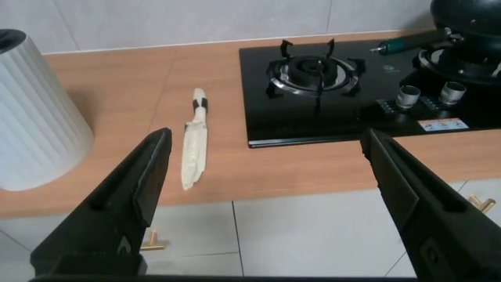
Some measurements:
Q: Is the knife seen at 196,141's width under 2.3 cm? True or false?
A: False.
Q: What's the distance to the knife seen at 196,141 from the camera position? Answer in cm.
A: It's roughly 40.9 cm from the lens.
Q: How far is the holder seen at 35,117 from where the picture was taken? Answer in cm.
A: It's about 36.2 cm away.
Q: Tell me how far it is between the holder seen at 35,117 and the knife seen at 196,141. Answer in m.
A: Roughly 0.227 m.
